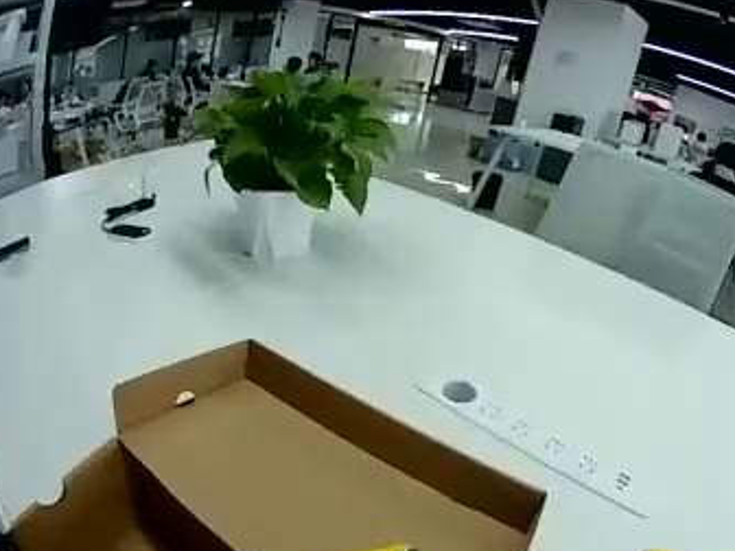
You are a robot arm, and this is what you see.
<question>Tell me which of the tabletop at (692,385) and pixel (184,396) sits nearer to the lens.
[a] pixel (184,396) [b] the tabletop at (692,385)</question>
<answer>[a] pixel (184,396)</answer>
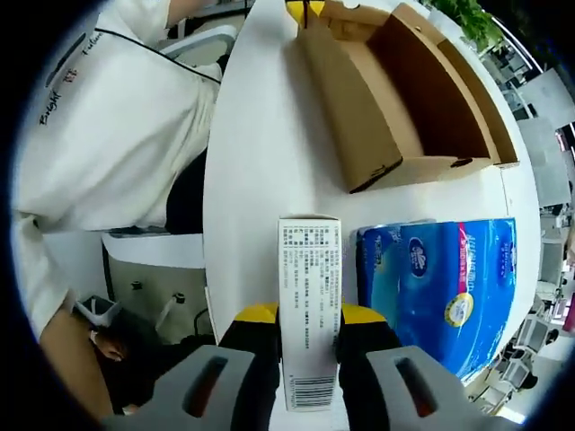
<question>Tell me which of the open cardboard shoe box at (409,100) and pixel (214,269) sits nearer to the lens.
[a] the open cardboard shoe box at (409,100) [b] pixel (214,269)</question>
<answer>[b] pixel (214,269)</answer>
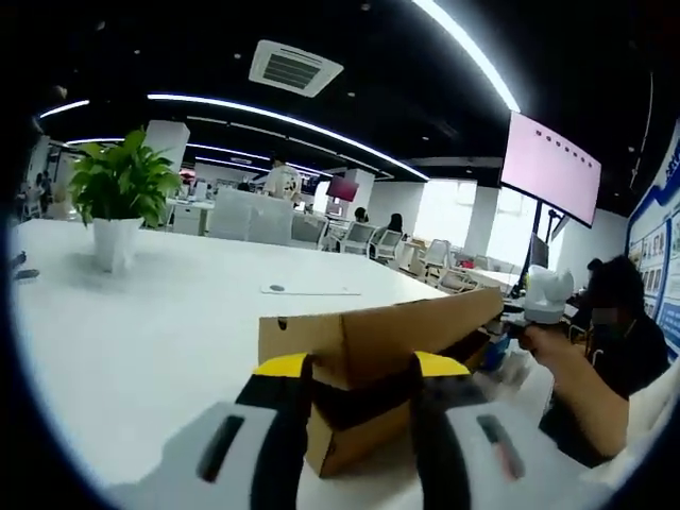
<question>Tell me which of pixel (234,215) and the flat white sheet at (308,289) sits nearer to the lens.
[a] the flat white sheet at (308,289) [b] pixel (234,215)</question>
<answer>[a] the flat white sheet at (308,289)</answer>
